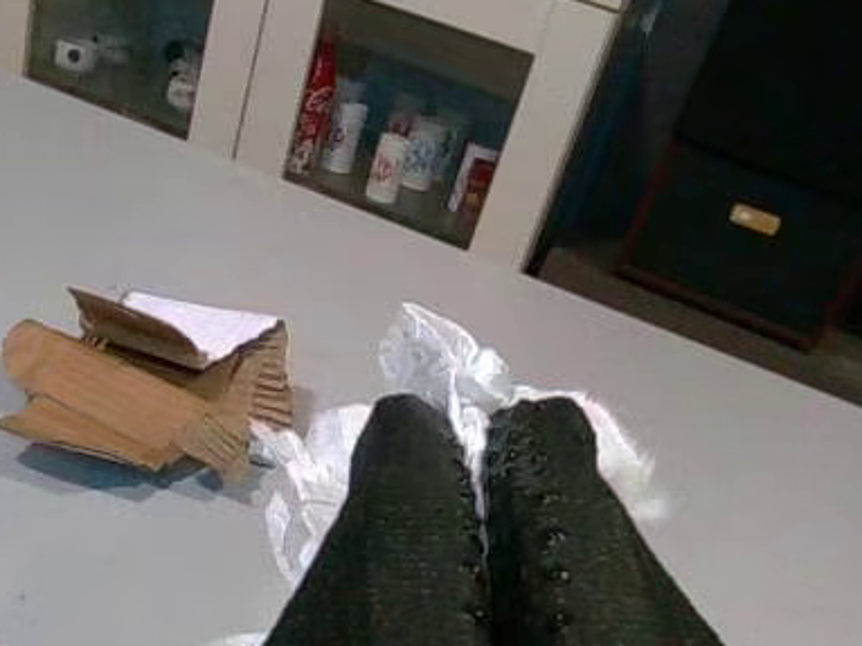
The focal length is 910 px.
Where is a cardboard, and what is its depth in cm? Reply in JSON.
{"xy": [129, 395], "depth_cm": 30.9}
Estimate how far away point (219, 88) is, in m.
1.034
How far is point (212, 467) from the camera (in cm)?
30.5
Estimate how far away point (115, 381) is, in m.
0.311
